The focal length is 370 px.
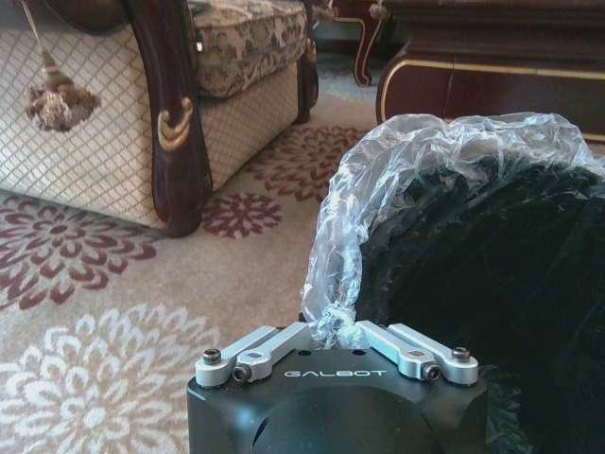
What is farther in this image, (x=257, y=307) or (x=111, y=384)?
(x=257, y=307)

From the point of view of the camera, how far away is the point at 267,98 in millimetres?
1175

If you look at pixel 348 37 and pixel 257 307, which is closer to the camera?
pixel 257 307

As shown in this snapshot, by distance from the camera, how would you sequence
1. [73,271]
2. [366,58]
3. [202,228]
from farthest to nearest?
[366,58]
[202,228]
[73,271]

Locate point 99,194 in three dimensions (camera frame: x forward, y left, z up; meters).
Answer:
(0.829, 0.457, 0.086)

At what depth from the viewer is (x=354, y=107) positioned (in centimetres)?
170.7

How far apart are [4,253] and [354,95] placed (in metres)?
1.569

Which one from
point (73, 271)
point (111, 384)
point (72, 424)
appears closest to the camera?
point (72, 424)

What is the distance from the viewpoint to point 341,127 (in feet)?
4.956

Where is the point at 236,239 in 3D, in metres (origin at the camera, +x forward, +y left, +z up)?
(0.915, 0.165, -0.017)

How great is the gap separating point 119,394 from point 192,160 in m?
0.504

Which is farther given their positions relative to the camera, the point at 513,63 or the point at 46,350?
the point at 46,350

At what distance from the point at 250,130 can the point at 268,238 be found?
389 mm

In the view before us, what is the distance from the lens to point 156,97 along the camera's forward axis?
2.397ft

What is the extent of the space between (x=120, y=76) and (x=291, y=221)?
0.496m

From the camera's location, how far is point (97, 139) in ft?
2.557

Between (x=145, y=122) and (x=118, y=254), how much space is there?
1.064 feet

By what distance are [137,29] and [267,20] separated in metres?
0.393

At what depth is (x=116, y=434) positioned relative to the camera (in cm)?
54.0

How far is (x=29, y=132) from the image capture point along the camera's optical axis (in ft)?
2.732

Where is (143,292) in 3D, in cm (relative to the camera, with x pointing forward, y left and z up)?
(77.2, 33.5, -12.5)

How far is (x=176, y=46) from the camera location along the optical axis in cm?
72.9

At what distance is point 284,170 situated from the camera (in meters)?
1.206
